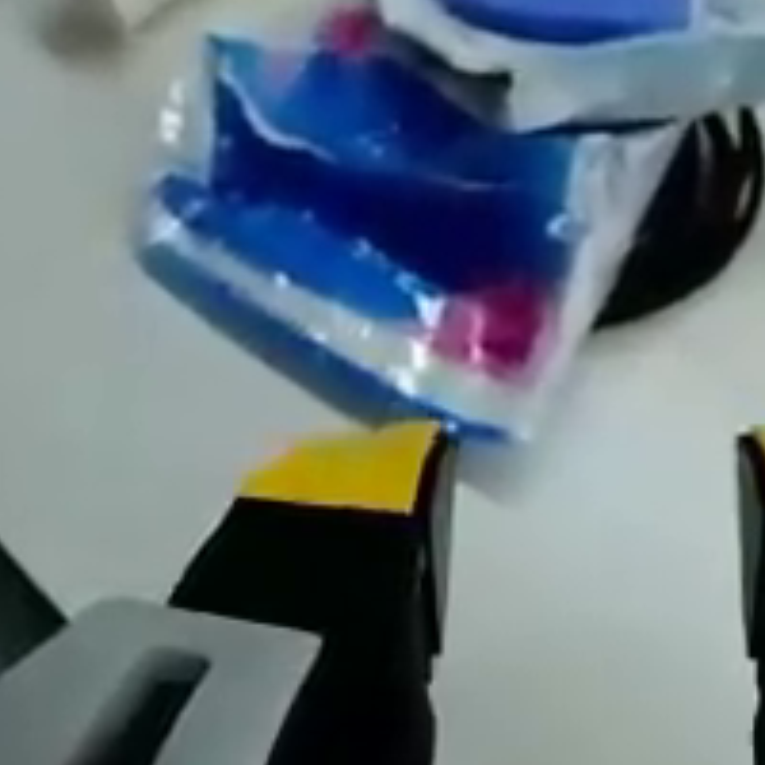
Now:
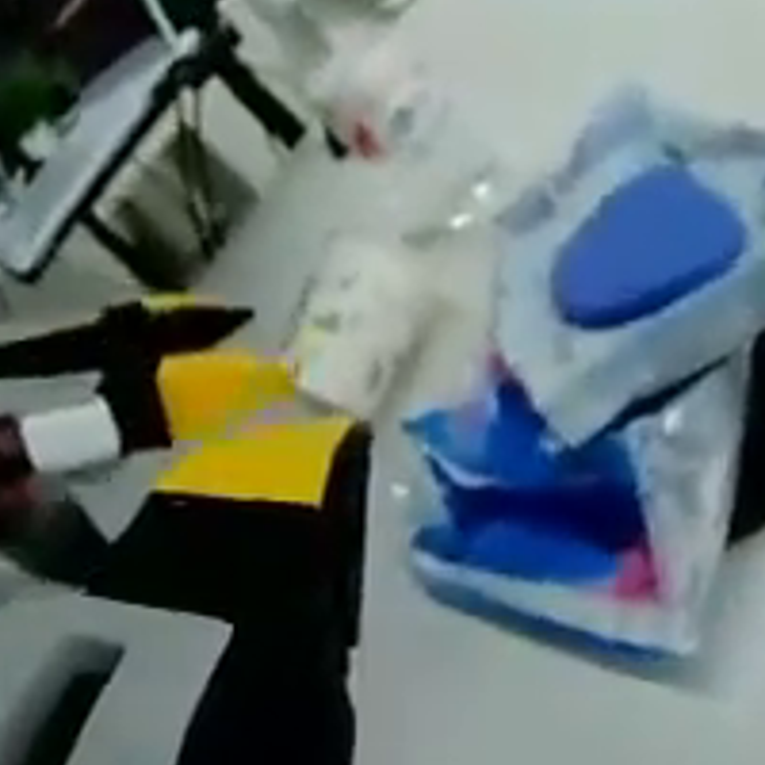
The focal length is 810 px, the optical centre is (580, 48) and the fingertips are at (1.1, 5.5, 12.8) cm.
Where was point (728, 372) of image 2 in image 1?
[664, 141]
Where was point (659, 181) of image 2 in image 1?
out of view
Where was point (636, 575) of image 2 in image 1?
[478, 330]
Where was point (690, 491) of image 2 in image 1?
[576, 253]
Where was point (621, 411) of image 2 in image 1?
[570, 118]
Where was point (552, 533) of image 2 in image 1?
[354, 240]
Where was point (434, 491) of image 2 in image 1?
[210, 136]
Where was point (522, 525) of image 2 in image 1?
[314, 217]
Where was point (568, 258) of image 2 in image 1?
out of view
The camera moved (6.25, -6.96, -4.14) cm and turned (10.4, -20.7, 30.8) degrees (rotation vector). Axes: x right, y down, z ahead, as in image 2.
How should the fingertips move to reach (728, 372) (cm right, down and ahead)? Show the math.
In image 1: (664, 141)
Lens distortion: significant, but it mostly cancels in the depth
With the camera's turn undone = (664, 141) rotated by (-10.4, 20.7, -30.8) degrees = (1067, 158)
Parallax in x = 1067 - 728 = 339 px
Pixels from centre = 1067 - 580 = 487 px
Depth = (focal length * move right - pixels from centre * move ahead) / parallax = (810 * 6.25 - 487 * (-4.14)) / 339 = (5062.5 - (-2016.18)) / 339 = 7078.68 / 339 = 20.9 cm
Right of the camera: about 4.1 cm
Down from the camera: about 9.0 cm
From the fingertips = (right, down, depth) - fingertips = (4.1, 9.0, 20.9) - (1.1, 5.5, 12.8) = (3.0, 3.5, 8.1) cm
Would the fingertips close on that exact spot? no
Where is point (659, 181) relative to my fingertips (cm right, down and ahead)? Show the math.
In image 1: out of view, so can't triangulate
Estimated depth: about 33.3 cm
Right of the camera = (x - centre x) * depth / focal length = (659 - 580) * 33.3 / 810 = 3.2 cm
Down from the camera = (y - centre y) * depth / focal length = (181 - 48) * 33.3 / 810 = 5.5 cm
From the fingertips = (right, down, depth) - fingertips = (3.2, 5.5, 33.3) - (1.1, 5.5, 12.8) = (2.1, 0.0, 20.5) cm
Would the fingertips close on that exact spot? no
